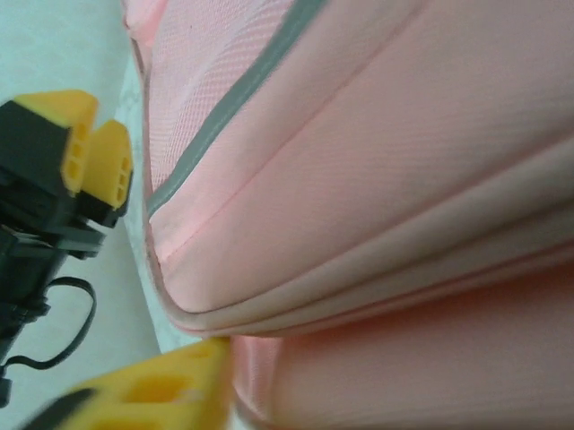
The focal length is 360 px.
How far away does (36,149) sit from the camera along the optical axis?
187mm

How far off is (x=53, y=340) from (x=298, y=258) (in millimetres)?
708

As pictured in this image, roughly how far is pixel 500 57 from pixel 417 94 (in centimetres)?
1.7

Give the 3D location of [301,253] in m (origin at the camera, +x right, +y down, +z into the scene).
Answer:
(0.004, 0.009, 0.087)

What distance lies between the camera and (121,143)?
260 mm

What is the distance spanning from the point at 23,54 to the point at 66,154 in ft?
1.273

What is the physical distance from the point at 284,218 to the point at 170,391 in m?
0.048

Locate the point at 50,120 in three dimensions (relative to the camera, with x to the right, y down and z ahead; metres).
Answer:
(-0.128, -0.053, 0.190)

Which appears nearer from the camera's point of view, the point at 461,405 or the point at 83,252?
the point at 461,405

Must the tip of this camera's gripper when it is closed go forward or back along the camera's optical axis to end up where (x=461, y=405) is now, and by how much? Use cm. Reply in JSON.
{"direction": "back", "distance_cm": 3.4}

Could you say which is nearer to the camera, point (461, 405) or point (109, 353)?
point (461, 405)

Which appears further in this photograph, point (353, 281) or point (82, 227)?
point (82, 227)

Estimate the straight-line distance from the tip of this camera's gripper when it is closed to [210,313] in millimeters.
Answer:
27

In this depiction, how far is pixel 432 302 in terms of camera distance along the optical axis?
0.243 ft

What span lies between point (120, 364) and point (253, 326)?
2.268 ft

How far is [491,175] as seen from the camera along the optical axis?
0.063m

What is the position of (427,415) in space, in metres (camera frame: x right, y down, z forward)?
(0.024, 0.034, 0.059)

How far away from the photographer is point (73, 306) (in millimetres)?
654

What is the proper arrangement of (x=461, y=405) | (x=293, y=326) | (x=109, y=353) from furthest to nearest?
1. (x=109, y=353)
2. (x=293, y=326)
3. (x=461, y=405)

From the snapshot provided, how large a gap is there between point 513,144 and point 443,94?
0.75 inches

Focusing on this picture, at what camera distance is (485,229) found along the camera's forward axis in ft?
0.208

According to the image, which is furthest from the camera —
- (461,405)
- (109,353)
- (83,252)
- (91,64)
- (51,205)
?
(109,353)

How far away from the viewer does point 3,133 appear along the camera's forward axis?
186mm

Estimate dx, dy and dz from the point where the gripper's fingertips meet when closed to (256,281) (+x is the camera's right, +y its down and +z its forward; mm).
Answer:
(-9, -18, 3)

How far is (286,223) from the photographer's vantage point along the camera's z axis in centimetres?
9.4

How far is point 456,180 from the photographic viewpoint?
2.63 inches

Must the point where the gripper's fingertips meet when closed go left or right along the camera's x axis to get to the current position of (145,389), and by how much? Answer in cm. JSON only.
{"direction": "left", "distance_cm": 2.9}
